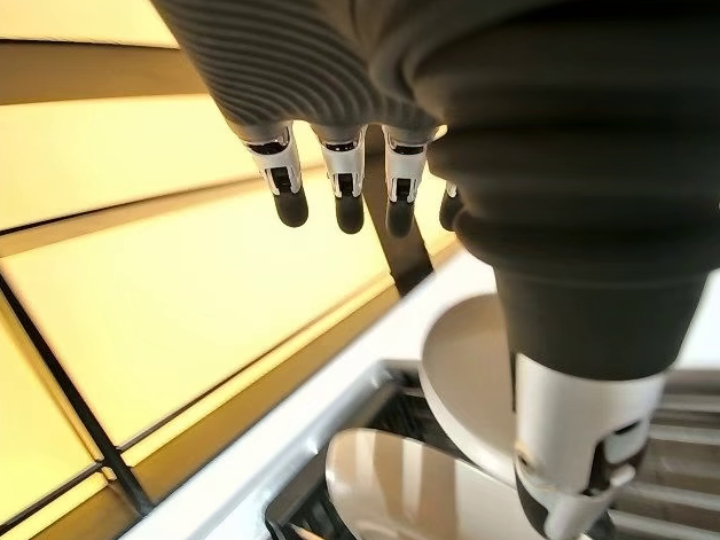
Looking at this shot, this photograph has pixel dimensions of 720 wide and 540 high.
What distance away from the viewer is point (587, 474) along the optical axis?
0.074 metres

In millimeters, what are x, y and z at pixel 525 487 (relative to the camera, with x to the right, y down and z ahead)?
(42, 55, 86)

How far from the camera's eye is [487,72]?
50 mm

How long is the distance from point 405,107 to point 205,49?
4.1 cm

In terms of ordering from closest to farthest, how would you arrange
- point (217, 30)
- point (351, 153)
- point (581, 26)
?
1. point (581, 26)
2. point (217, 30)
3. point (351, 153)

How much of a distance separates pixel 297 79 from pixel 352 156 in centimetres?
7.9

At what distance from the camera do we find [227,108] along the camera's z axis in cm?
9.2

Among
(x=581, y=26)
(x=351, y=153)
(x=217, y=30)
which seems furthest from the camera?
(x=351, y=153)

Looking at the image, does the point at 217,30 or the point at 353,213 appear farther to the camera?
the point at 353,213

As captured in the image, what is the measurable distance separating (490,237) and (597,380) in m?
0.032

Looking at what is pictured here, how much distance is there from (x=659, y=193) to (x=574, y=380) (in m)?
0.035

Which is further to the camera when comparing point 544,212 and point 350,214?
point 350,214

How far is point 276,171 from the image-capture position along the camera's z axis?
0.470ft

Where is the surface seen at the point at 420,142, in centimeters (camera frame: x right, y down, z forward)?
(2.3, -4.8, 13.8)

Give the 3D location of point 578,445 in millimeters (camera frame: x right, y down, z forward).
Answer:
(45, 36, 71)

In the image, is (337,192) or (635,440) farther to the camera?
(337,192)

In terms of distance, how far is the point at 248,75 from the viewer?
0.253 ft

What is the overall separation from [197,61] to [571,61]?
2.75 inches

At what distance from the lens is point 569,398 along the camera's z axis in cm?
6.7

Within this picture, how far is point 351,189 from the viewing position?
0.569ft

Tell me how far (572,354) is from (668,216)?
26 mm

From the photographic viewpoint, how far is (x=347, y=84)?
0.251ft

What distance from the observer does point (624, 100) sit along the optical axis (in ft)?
0.147
